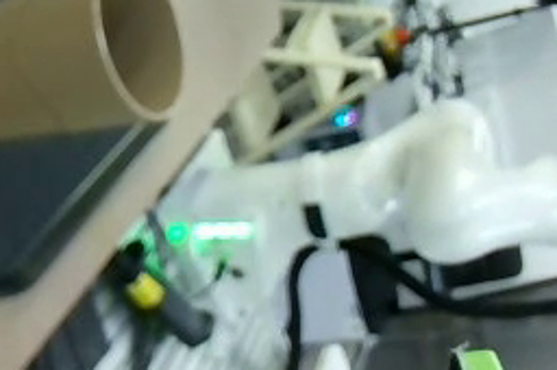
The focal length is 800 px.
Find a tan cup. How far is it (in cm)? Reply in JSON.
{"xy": [70, 55], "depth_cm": 35.5}
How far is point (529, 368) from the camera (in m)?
3.506
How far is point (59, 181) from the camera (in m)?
0.567
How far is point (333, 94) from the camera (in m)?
2.131
